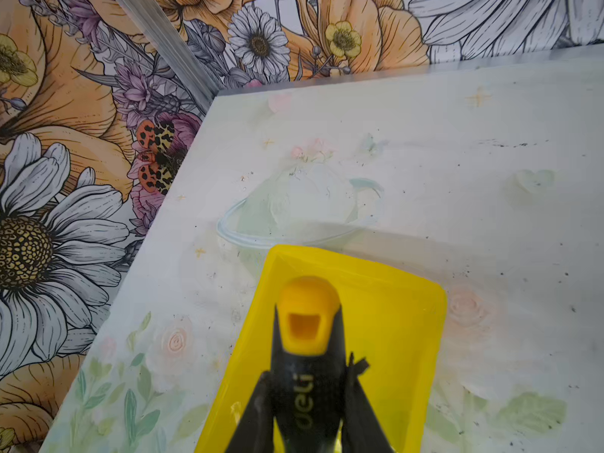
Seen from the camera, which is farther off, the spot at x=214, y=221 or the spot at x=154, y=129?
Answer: The spot at x=154, y=129.
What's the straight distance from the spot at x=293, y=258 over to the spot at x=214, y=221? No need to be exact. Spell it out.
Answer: Nine inches.
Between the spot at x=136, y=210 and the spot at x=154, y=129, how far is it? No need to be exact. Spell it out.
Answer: Seven inches.
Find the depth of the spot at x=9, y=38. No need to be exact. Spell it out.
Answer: Fifteen inches.
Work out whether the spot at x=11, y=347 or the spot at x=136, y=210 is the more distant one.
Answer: The spot at x=136, y=210.
